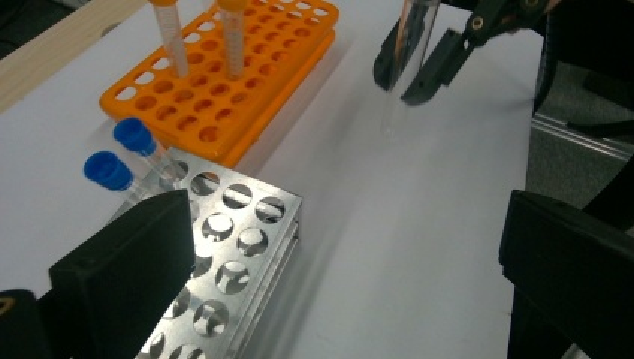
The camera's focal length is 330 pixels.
[request] depth from camera for the spot at [259, 261]
Use m.
[reply] roughly 0.188 meters
[request] distance from camera to the spot at [174, 292]? Use m.
[reply] roughly 0.081 meters
[request] Which is closer to the camera if you compare the spot at [510, 228] and the spot at [589, 56]?
[reply] the spot at [510, 228]
[request] Please estimate how far the spot at [540, 186] lies from the spot at [507, 105]. Use m.
[reply] roughly 0.908 meters
[request] For this image, determine the depth of the spot at [540, 186]. Use m.
[reply] roughly 1.093 meters
[request] Camera-to-spot at [507, 105] range? Use m.
[reply] roughly 0.371 meters
[request] Please report the distance between the lens and the spot at [485, 281]. Use m.
[reply] roughly 0.267 meters
